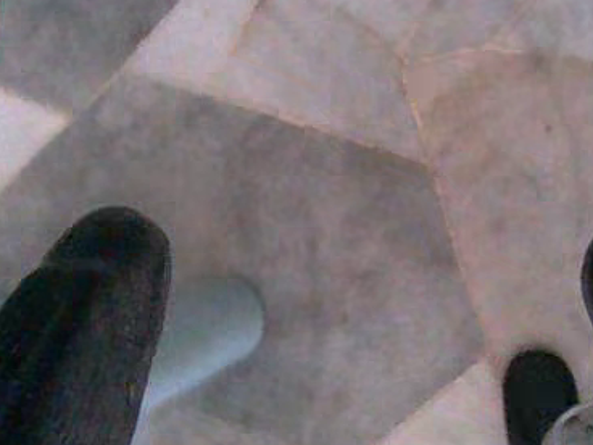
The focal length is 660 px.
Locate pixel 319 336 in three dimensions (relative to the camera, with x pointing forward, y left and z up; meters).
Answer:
(0.662, -0.024, -0.114)

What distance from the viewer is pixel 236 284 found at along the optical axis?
665mm

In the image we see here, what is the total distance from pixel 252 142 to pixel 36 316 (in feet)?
1.995

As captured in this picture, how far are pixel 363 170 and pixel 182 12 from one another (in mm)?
253

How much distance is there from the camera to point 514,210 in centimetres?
62.2

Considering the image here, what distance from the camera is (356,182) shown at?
65.1 cm

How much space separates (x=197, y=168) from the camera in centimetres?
68.9

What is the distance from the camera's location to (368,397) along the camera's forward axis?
0.654 m

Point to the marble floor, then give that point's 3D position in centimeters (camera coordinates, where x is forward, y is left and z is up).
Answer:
(298, 57), at (66.2, -0.2, 16.8)

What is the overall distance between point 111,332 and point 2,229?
2.401ft

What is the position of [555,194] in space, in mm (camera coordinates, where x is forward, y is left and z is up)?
(614, -248, 27)

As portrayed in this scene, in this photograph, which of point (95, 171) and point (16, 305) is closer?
point (16, 305)

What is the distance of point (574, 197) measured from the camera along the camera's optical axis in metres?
0.611

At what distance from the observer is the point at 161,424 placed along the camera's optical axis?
701mm

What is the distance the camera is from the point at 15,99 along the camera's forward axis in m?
0.735

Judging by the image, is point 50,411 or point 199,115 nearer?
point 50,411

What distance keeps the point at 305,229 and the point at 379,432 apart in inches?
8.44

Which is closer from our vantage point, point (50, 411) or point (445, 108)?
point (50, 411)
